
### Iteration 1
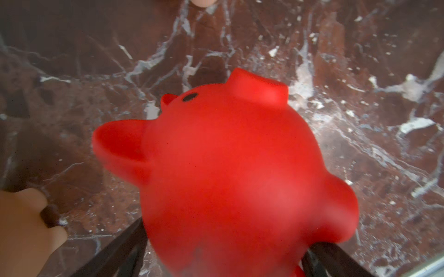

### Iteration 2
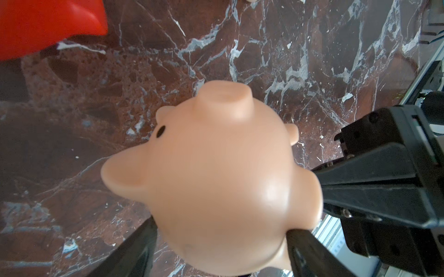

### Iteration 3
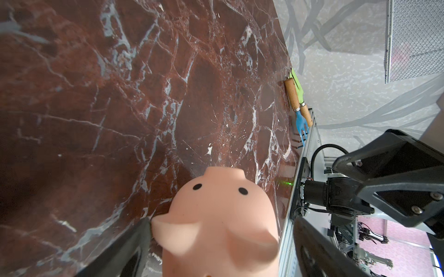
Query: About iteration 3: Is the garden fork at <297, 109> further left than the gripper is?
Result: No.
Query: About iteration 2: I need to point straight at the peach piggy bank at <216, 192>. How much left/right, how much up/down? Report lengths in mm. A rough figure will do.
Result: 2 mm left and 39 mm up.
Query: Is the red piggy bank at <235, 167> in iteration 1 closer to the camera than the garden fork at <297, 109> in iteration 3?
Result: Yes.
